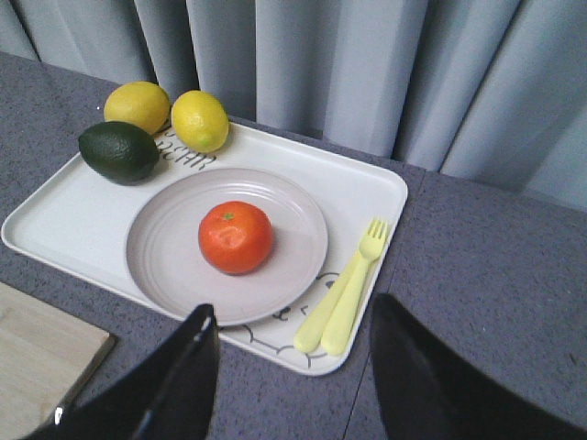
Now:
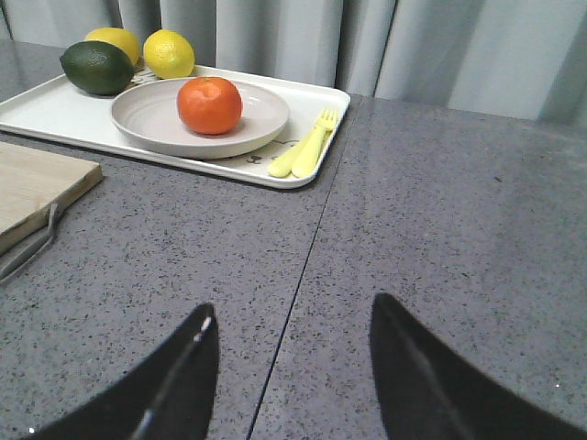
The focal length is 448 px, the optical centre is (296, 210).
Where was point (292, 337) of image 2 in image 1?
out of view
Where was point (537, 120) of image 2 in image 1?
out of view
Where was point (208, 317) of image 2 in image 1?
on the gripper
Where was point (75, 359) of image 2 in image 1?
out of view
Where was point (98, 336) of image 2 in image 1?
out of view
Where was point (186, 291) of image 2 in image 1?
out of view
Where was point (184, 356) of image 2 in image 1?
on the gripper
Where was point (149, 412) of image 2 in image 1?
on the gripper
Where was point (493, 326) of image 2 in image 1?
out of view
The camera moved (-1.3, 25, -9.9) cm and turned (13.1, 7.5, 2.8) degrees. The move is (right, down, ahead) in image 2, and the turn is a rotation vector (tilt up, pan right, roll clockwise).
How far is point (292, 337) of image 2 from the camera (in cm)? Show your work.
Match in image 1: out of view, so can't triangulate
Estimated depth ≈ 28.4 cm
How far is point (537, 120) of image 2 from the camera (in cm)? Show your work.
Match in image 1: out of view, so can't triangulate
Estimated depth ≈ 60.9 cm
